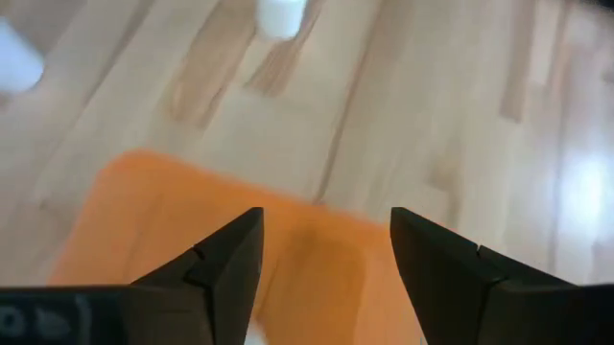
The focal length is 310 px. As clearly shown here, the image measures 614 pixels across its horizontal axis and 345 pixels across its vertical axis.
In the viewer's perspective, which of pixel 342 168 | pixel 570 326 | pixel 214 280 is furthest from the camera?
pixel 342 168

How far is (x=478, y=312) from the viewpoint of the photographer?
62mm

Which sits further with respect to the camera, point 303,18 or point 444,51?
point 444,51

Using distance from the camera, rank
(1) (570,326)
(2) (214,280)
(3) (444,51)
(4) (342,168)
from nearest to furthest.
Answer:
(1) (570,326), (2) (214,280), (4) (342,168), (3) (444,51)

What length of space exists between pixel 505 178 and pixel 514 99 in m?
0.09

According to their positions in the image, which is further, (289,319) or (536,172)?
(536,172)

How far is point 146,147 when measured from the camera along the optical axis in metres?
0.23

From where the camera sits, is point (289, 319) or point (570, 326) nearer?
point (570, 326)

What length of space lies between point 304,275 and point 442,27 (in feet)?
0.92

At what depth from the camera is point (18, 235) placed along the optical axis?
202 mm

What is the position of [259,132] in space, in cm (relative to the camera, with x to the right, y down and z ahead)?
(-3.6, -3.1, 25.1)

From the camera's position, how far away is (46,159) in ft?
0.71

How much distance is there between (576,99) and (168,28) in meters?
0.41

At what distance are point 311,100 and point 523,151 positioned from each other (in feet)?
0.68

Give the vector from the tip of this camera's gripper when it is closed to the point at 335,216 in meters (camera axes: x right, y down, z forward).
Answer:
(0.013, 0.016, 0.135)

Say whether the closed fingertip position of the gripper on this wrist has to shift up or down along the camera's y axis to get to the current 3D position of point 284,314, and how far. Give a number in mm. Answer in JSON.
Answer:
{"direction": "down", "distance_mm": 82}

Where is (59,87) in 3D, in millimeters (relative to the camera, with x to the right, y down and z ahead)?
(-183, -63, 232)

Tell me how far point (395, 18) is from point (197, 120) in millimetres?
217

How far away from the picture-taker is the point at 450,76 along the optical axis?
11.89 inches

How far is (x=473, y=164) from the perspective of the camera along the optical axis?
0.918 ft

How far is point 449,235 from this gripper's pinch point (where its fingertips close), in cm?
3.9

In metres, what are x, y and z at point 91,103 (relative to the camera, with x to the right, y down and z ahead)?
(-0.160, -0.052, 0.233)

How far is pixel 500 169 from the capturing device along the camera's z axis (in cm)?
28.4

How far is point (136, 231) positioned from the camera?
21.5 centimetres

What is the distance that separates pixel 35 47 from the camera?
236 mm

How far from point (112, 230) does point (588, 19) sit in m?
0.53

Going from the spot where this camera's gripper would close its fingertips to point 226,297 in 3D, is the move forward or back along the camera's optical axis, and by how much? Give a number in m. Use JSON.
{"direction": "back", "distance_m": 0.039}
